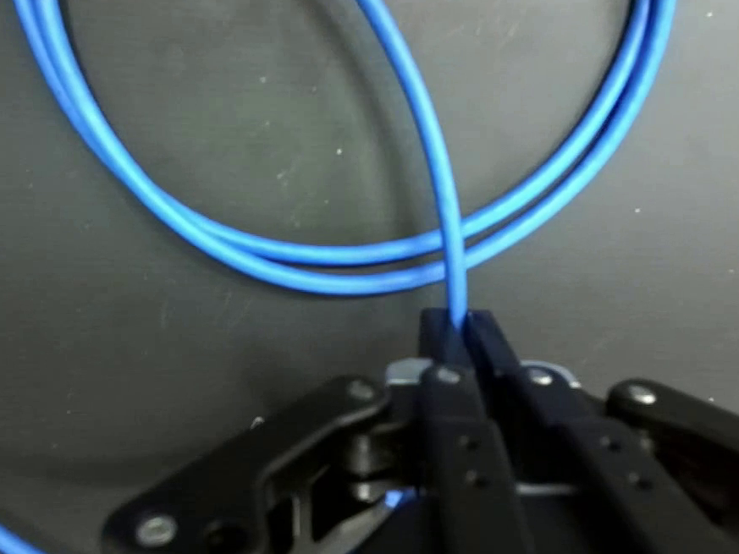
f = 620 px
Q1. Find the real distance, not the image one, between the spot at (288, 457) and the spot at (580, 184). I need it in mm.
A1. 129 mm

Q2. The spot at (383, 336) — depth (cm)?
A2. 19.6 cm

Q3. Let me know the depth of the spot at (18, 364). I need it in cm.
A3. 18.8 cm

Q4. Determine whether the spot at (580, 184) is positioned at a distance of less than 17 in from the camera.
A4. yes

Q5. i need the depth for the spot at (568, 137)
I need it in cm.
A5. 18.9 cm

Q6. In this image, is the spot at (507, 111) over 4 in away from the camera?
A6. yes

